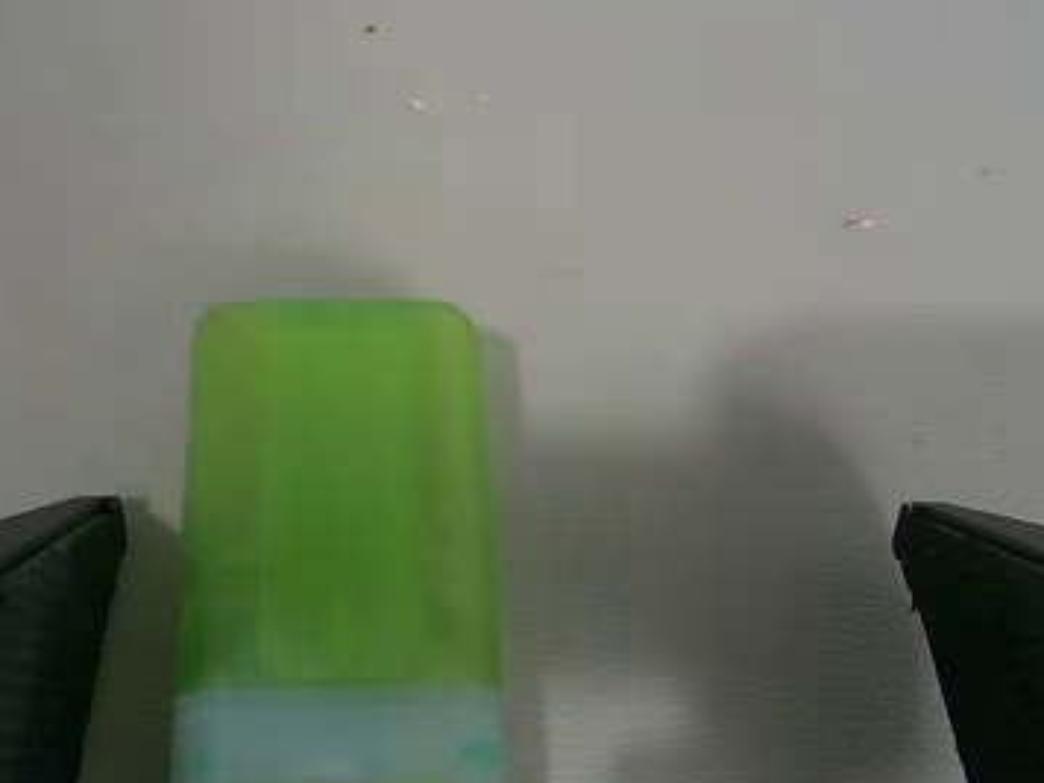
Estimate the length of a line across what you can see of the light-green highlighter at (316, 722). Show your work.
Physical span ≈ 2.3 cm
Endpoints: (174, 722), (505, 722)
Span in the image = 505 - 174 = 331 px
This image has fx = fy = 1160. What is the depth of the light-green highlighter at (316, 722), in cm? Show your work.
Depth = focal length · physical span / span in the image = 1160 · 2.3 / 331 = 8.1 cm
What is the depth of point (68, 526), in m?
0.083
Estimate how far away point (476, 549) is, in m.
0.086
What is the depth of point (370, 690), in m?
0.080
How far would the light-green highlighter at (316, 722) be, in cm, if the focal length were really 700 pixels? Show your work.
Depth = focal length · physical span / span in the image = 700 · 2.3 / 331 = 4.9 cm
